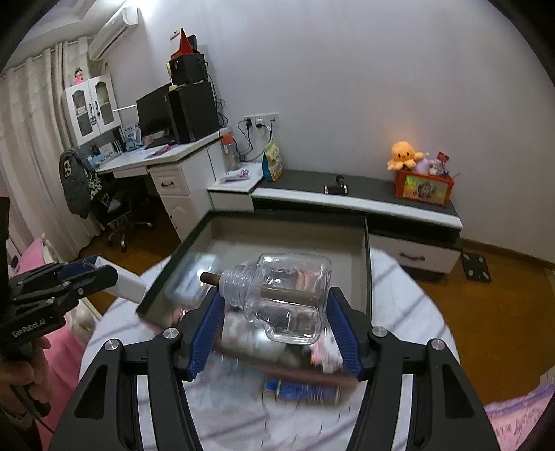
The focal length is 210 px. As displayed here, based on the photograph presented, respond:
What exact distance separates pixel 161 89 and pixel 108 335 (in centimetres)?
160.3

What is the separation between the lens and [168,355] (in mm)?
59

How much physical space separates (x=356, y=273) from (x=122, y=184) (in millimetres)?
2016

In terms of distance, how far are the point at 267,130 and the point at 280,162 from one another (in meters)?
0.23

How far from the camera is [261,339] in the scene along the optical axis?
199 millimetres

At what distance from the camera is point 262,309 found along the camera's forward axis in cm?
10.7

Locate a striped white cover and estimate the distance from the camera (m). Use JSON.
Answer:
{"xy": [399, 312], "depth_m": 0.236}

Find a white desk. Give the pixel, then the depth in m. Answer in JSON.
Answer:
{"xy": [167, 155], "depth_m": 1.011}

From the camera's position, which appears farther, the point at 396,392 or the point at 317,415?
the point at 317,415

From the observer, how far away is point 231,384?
20.2 cm

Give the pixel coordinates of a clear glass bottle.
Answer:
(295, 278)

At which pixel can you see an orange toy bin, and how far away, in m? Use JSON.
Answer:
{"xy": [422, 183], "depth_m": 0.884}

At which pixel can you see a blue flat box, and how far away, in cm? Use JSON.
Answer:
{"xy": [301, 390], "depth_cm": 17.9}

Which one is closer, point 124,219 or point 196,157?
point 196,157

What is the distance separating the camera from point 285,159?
135.9cm

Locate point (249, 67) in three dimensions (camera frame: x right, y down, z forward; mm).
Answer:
(-147, -1051, 1009)

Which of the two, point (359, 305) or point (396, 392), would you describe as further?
point (359, 305)

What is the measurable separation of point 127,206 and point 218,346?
6.103ft

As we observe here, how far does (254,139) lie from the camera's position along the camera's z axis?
1326mm

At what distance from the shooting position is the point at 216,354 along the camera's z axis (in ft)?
0.63

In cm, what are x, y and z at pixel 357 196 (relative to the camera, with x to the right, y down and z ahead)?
(43.7, -21.5, 103.5)

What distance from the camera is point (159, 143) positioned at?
1.35 metres
